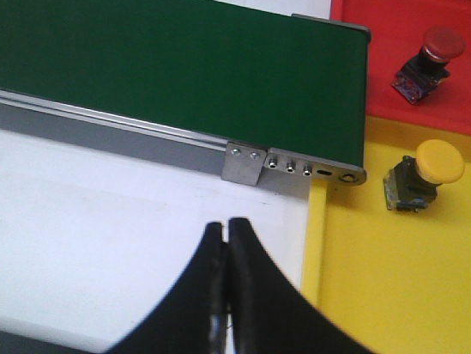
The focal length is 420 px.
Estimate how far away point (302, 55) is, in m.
0.386
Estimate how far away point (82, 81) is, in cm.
35.2
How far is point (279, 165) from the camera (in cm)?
34.4
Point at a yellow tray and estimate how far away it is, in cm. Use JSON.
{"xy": [408, 281], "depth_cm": 36.0}
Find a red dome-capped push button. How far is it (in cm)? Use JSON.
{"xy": [443, 42], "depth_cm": 39.4}
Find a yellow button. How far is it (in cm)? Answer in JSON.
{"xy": [441, 165], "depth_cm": 33.3}
